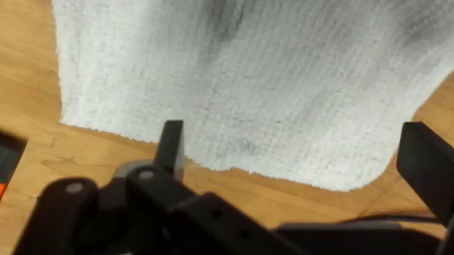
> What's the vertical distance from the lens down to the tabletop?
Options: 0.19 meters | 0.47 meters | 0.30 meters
0.19 meters
